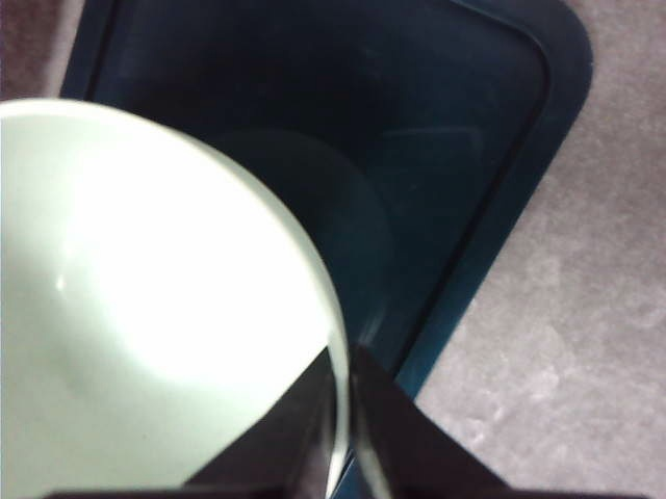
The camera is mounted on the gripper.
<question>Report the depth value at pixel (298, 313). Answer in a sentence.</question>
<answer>Seen from the camera, pixel (298, 313) lies at a depth of 128 millimetres.</answer>
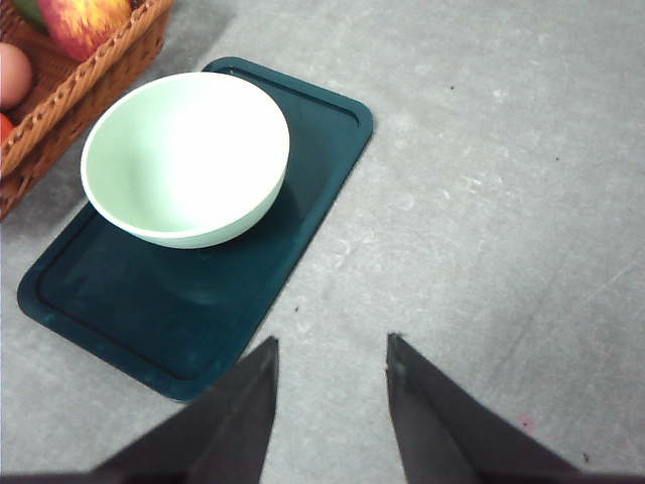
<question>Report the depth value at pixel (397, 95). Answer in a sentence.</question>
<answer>Seen from the camera, pixel (397, 95) lies at a depth of 399 millimetres.</answer>
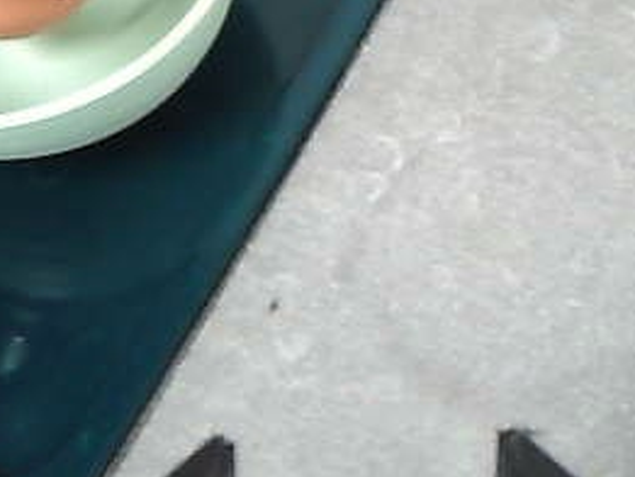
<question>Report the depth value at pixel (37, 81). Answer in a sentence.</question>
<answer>Seen from the camera, pixel (37, 81) lies at a depth of 333 millimetres.</answer>
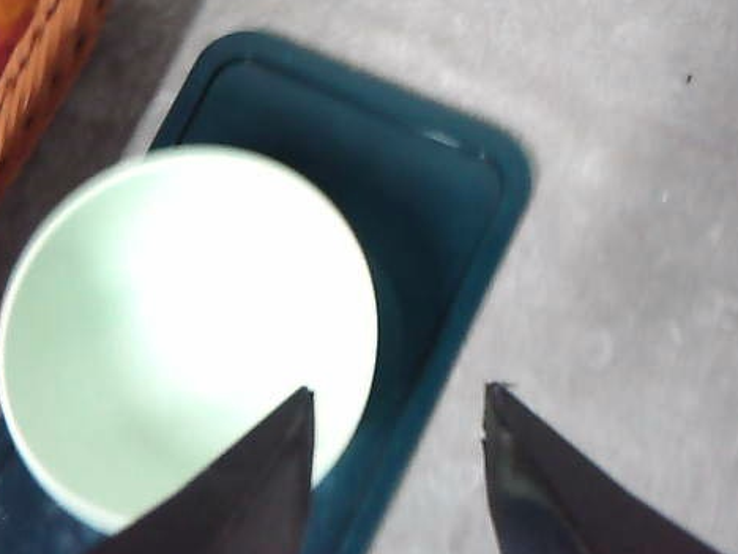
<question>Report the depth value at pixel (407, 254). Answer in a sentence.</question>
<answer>Seen from the camera, pixel (407, 254) lies at a depth of 304 millimetres.</answer>
